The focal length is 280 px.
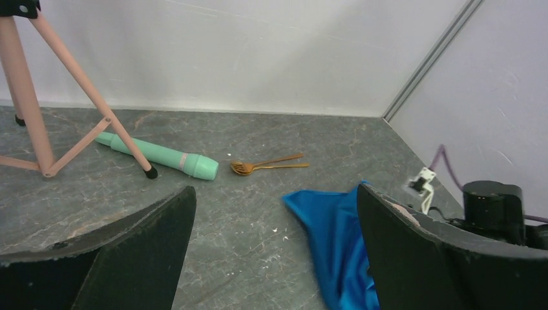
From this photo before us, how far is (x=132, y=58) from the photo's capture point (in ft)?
1.908

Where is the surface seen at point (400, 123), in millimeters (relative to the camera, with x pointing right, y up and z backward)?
(443, 120, -1013)

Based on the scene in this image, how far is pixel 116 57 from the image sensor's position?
56.9 centimetres

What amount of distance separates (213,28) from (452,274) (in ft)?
2.095

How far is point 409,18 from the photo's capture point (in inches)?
30.13

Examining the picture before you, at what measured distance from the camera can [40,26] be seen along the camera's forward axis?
0.289 meters

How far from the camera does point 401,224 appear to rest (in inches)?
3.70

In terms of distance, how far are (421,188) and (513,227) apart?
12.5 cm

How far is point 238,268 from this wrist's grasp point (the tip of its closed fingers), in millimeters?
355

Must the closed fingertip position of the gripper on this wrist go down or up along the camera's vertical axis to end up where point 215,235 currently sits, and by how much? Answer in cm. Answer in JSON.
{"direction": "down", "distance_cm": 11.9}

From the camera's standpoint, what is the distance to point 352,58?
0.799 meters

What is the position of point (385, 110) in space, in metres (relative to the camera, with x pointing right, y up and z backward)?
(0.396, 0.170, -1.030)

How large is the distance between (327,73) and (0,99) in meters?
0.736

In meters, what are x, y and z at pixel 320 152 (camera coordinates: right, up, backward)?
(0.112, 0.009, -0.749)

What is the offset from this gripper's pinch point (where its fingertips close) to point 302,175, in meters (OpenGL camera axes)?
(0.058, -0.027, -0.513)

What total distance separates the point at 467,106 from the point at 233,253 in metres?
0.787

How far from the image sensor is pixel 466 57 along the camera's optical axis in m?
0.814

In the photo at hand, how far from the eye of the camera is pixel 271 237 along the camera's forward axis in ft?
1.697

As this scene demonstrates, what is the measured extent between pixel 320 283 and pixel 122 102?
0.574 meters

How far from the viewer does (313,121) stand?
0.847 metres

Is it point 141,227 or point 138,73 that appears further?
point 138,73

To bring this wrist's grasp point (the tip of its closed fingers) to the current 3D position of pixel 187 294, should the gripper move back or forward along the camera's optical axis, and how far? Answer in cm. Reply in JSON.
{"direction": "forward", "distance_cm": 25.6}

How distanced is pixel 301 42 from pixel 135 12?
37.3 cm

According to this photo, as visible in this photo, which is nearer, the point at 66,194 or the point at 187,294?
the point at 187,294

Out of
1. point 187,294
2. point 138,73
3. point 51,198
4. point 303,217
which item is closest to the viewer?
point 187,294

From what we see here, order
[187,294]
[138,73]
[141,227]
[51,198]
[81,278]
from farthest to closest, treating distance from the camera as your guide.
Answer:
[138,73] > [51,198] > [187,294] > [141,227] > [81,278]

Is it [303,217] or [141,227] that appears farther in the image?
[303,217]
